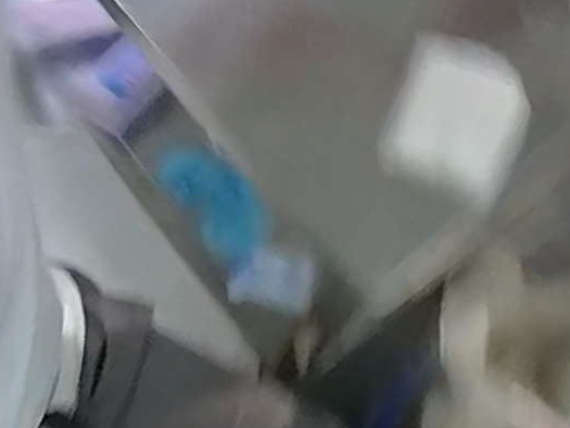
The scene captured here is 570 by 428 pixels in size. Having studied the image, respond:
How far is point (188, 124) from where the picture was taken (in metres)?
1.065

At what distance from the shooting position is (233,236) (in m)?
1.020

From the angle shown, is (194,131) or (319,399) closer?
(319,399)

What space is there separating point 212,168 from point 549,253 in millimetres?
505

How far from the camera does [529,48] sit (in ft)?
1.843

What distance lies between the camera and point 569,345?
34.96 inches

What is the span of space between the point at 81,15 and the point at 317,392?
70.3 centimetres

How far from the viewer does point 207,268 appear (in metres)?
1.006

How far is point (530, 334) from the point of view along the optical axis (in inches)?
36.32

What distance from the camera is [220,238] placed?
1.019m

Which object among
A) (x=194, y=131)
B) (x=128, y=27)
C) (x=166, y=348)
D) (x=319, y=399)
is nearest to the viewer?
(x=128, y=27)

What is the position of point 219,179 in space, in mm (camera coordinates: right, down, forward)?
(-104, -54, 1047)

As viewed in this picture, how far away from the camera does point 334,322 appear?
38.03 inches

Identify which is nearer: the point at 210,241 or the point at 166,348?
the point at 166,348

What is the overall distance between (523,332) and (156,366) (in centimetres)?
52.9

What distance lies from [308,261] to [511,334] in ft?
0.987

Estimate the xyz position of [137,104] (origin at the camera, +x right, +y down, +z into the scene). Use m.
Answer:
(-0.240, -0.177, 1.066)

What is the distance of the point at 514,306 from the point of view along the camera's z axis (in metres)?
0.925

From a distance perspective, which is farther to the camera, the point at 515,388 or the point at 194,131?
the point at 194,131

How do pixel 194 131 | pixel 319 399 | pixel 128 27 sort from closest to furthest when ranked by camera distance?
1. pixel 128 27
2. pixel 319 399
3. pixel 194 131

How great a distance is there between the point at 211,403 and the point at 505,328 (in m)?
0.471

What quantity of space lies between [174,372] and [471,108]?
386 millimetres

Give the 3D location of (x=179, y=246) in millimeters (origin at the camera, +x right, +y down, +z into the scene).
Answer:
(-163, 49, 1015)
